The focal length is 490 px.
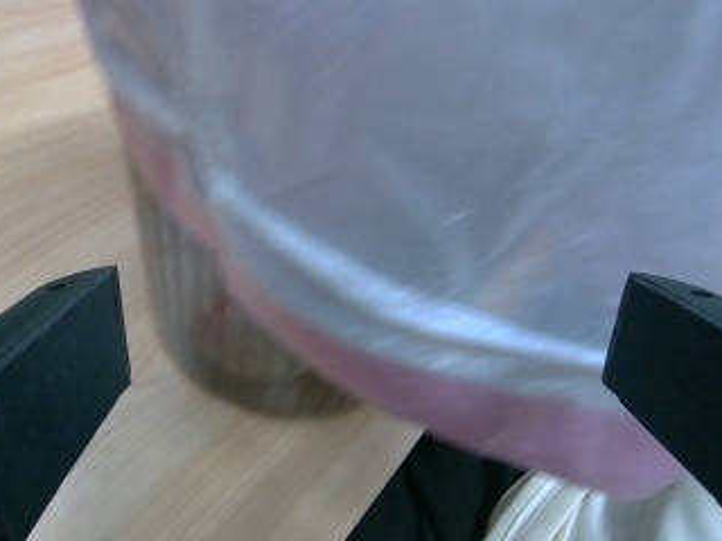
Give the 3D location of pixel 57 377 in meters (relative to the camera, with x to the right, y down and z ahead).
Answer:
(-0.041, 0.015, 0.063)

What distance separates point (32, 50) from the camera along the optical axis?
39.1cm

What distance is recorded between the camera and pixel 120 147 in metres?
0.35

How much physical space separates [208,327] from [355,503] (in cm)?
11.2

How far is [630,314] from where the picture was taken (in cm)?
8.8

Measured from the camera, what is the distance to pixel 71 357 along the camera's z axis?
6.6cm

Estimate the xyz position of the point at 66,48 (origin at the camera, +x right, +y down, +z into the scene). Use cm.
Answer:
(-25.7, -19.5, 40.6)

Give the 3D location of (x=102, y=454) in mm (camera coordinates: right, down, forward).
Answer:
(-121, 86, 218)

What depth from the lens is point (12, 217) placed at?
28.4 cm

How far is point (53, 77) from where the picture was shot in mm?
377

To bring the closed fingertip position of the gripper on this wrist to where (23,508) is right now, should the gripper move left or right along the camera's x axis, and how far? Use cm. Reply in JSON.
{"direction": "left", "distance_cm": 4.2}

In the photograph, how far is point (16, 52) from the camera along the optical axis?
38.4 centimetres

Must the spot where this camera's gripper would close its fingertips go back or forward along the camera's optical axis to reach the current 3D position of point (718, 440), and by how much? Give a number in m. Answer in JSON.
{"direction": "back", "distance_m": 0.040}

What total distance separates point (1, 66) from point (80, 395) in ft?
1.41

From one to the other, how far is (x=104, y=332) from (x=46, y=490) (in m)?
0.02

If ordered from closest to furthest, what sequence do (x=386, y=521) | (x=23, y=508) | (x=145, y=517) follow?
(x=23, y=508) → (x=145, y=517) → (x=386, y=521)

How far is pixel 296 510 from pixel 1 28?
46.5 centimetres

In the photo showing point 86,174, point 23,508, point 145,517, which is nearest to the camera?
point 23,508

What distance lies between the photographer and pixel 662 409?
0.08m

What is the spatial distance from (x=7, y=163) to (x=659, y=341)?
37.4 cm

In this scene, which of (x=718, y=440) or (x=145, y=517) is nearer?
(x=718, y=440)

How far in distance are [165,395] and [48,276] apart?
0.10m

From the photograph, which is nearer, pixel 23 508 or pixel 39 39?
pixel 23 508

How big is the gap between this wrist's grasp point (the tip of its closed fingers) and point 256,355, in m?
0.12

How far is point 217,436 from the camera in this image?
0.789ft

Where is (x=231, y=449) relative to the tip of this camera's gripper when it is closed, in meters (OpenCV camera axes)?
(-0.065, 0.081, 0.124)

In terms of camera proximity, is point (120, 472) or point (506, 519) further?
point (506, 519)
